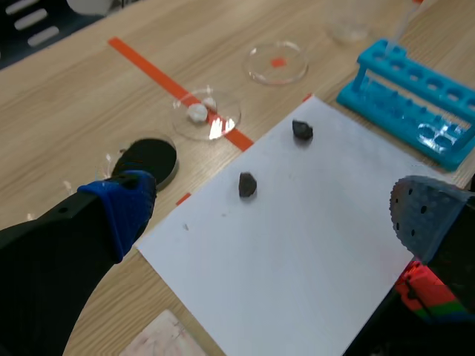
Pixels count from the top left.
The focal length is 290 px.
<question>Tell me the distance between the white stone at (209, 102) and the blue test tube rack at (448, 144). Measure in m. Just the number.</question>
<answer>0.292</answer>
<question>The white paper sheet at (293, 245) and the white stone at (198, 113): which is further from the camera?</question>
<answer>white stone</answer>
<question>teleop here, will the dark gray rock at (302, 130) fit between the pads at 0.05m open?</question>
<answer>Yes</answer>
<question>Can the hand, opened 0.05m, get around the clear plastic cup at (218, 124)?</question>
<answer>No</answer>
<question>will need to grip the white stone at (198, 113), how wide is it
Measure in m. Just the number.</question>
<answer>0.026</answer>
